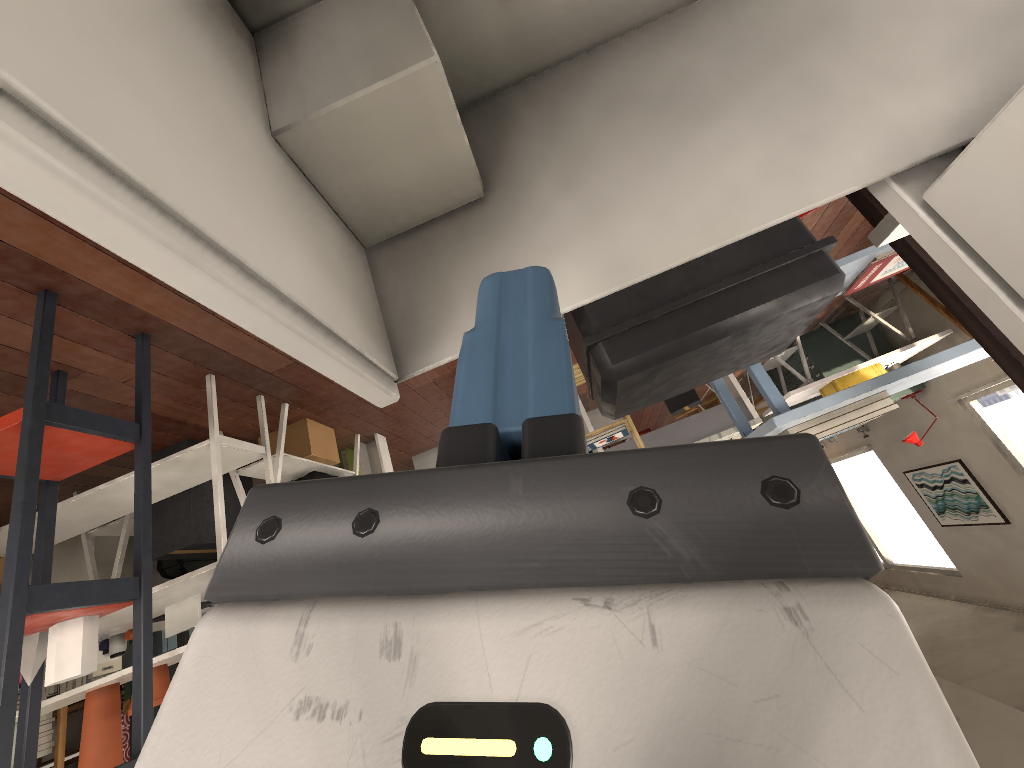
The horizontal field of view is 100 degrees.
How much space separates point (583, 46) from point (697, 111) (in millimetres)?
96

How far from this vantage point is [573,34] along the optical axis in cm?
28.0

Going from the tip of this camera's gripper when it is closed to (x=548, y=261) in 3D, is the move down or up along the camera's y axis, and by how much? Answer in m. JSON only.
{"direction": "up", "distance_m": 0.050}

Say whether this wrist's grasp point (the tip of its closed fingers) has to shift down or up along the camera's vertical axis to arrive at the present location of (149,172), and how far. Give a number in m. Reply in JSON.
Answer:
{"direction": "up", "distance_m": 0.034}

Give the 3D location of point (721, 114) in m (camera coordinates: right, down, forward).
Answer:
(0.123, -0.158, 0.251)

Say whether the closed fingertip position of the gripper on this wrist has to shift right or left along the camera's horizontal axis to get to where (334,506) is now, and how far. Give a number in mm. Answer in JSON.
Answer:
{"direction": "left", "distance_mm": 34}

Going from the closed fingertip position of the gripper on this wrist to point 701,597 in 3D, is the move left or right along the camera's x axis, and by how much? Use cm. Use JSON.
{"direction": "right", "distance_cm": 1.8}

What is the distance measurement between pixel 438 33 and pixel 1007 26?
0.313 m

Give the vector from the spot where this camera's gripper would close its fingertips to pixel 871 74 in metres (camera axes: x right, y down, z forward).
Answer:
(0.196, -0.154, 0.110)

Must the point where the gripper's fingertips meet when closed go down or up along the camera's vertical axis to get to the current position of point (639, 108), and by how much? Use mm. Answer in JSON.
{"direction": "up", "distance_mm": 151}

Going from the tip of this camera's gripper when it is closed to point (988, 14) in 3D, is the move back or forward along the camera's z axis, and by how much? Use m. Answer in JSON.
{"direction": "forward", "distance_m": 0.107}

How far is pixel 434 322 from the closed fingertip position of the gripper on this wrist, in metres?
0.124

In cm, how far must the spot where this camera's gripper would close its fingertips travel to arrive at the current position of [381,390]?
11.7

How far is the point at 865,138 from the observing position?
0.227 m

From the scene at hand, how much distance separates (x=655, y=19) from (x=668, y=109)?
3.32 inches

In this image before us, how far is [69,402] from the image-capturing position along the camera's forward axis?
1.622m

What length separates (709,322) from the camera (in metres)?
0.650

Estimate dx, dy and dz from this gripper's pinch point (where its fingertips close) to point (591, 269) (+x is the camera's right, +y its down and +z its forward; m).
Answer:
(0.039, -0.043, 0.104)

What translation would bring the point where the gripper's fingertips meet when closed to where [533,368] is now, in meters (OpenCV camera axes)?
(0.000, 0.016, -0.040)

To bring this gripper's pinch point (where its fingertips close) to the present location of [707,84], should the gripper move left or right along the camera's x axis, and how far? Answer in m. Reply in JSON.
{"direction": "right", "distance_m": 0.114}
